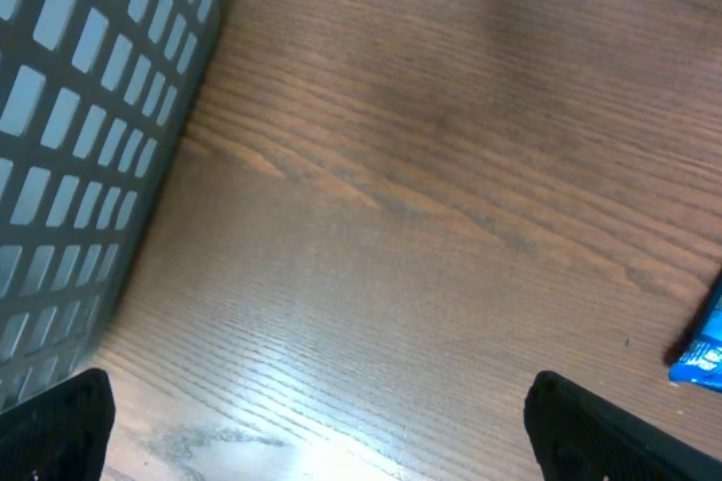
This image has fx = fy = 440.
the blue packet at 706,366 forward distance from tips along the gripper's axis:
5.3 inches
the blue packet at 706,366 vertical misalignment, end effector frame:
4.5 inches down
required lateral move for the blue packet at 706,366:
right
